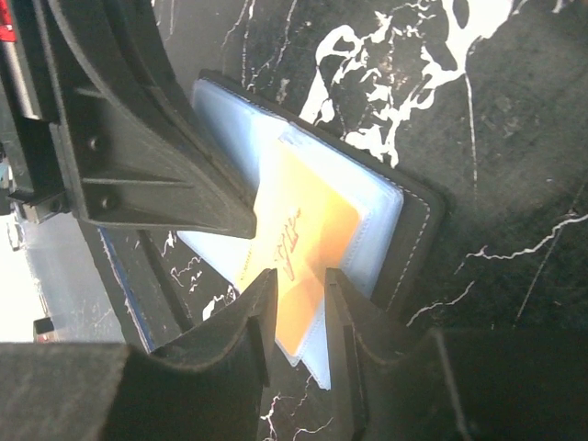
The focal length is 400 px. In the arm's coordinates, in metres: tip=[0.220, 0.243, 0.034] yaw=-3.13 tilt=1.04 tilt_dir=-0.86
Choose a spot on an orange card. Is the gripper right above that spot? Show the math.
Orange card: pixel (306, 216)
Going straight down, the gripper lands at: (323, 269)
Error right in the picture: about -0.010 m
Error up in the picture: about 0.020 m
Picture right, in the arm's axes = (cos(yaw), sin(yaw)) = (cos(-3.13), sin(-3.13)) = (-1.000, -0.012)
Picture up, in the arm's axes = (-sin(yaw), cos(yaw)) = (0.012, -1.000)
Move = error right * picture right + error up * picture up = -0.010 * (-1.000, -0.012) + 0.020 * (0.012, -1.000) = (0.010, -0.020) m
Target = tip + move = (0.220, 0.243) + (0.010, -0.020) = (0.230, 0.223) m
Length of the move = sqrt(0.010^2 + (-0.020)^2) = 0.022 m
Lined up (within 0.02 m)? 0.022 >= 0.02, so no
